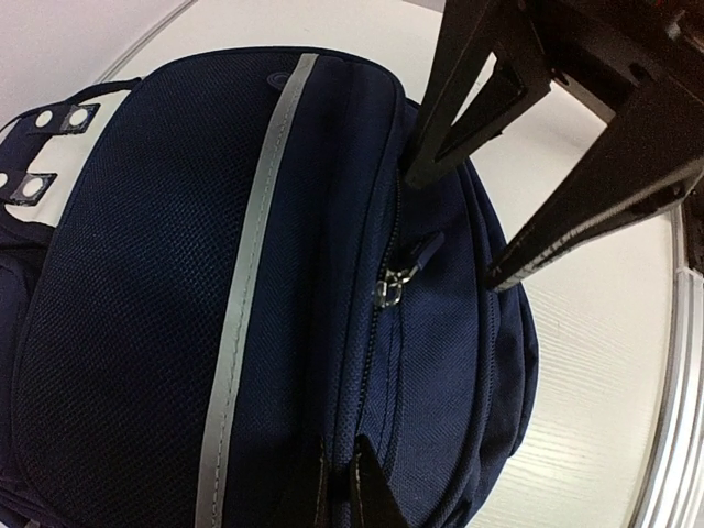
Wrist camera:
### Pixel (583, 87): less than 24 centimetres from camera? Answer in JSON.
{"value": true}

